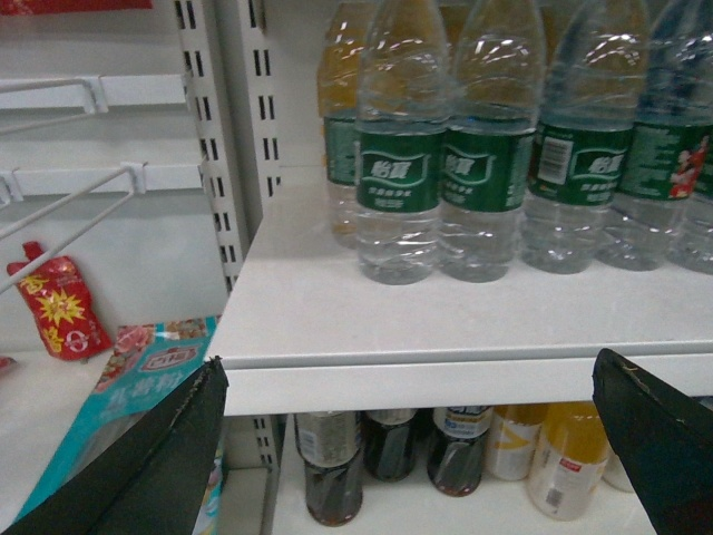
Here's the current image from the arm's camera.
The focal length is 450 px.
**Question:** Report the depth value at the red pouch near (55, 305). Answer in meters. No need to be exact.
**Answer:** 0.61 meters

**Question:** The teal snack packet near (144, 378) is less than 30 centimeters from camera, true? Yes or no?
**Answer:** No

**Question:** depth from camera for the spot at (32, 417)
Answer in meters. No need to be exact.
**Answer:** 0.55 meters

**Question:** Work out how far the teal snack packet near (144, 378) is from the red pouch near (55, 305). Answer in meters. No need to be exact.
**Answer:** 0.19 meters

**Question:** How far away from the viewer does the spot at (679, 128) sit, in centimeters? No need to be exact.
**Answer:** 31 centimeters

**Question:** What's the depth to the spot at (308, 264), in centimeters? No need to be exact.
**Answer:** 39 centimeters

